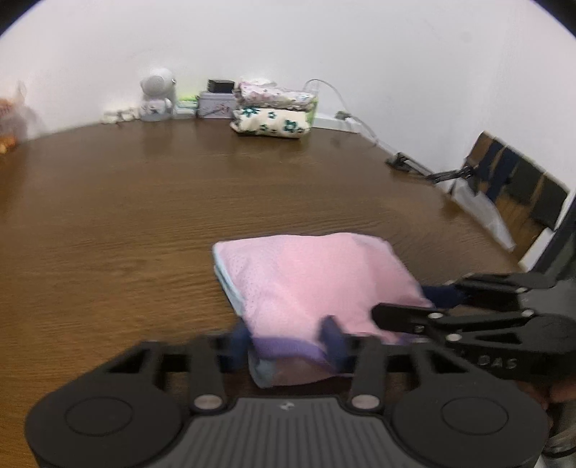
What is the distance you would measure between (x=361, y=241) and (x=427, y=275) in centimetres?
10.2

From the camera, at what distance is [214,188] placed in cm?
30.3

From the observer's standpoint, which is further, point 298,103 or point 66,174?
point 298,103

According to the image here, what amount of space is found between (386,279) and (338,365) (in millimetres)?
107

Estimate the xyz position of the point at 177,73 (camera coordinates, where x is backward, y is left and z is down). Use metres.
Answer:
(-0.507, 0.277, -0.472)

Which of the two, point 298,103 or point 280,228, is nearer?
point 280,228

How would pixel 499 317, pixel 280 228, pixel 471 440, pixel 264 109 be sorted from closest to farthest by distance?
pixel 471 440 < pixel 499 317 < pixel 280 228 < pixel 264 109

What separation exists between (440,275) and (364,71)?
0.710 meters

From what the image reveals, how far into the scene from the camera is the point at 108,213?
0.776ft

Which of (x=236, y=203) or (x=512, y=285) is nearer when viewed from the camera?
(x=512, y=285)

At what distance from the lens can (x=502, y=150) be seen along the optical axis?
2.128 feet

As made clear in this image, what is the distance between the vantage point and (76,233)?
205 millimetres

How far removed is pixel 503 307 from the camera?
15.4 centimetres

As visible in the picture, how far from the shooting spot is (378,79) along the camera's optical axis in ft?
2.213

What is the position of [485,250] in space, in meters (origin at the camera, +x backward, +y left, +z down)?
(-0.344, -0.312, -0.019)

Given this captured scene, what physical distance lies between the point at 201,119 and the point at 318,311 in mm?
573

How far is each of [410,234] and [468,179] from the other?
378 mm

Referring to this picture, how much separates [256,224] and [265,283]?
0.114 meters

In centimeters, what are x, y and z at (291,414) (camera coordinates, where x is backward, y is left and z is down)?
(-5.7, -0.1, 3.6)

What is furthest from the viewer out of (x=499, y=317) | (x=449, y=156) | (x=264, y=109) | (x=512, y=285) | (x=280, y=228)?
(x=449, y=156)

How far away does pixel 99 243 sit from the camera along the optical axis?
0.665ft

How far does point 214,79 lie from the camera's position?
554 millimetres

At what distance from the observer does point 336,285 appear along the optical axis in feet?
0.577
